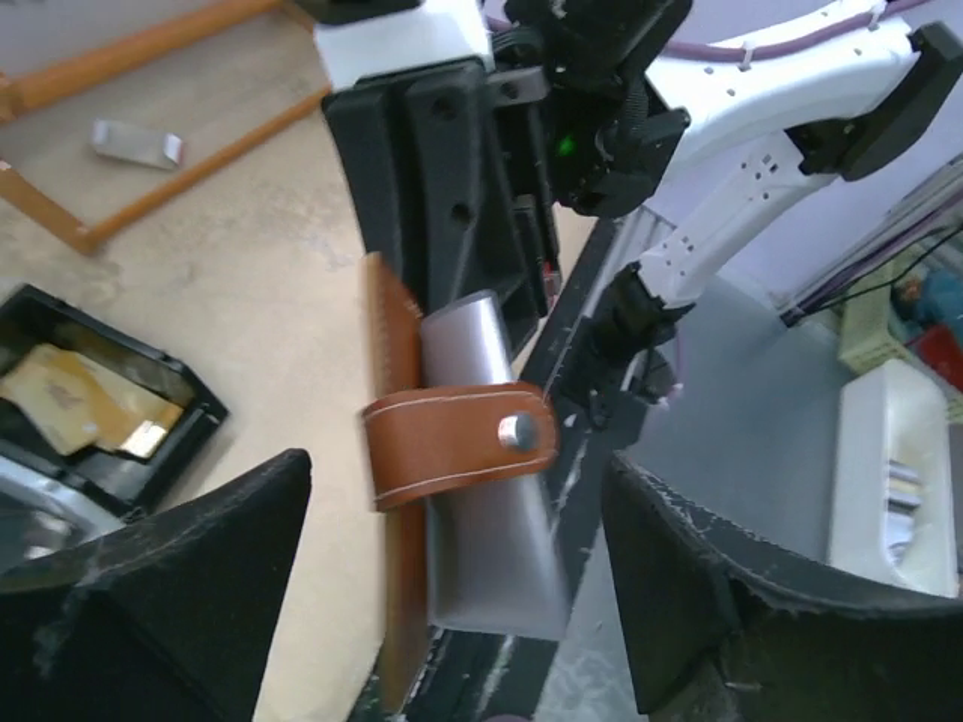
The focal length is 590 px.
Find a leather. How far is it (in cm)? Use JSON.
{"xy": [432, 436], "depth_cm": 12.9}
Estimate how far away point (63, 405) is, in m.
0.482
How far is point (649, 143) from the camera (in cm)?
30.1
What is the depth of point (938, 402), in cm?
81.6
